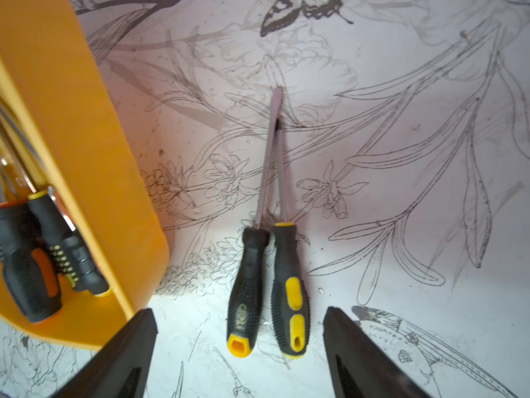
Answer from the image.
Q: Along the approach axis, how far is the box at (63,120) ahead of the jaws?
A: 5.1 cm
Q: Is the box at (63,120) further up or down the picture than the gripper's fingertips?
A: up
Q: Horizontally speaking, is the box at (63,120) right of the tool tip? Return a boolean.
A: false
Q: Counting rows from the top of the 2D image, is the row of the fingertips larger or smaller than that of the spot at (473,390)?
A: smaller
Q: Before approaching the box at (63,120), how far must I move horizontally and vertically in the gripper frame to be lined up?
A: 8.8 cm left, then 6.9 cm up
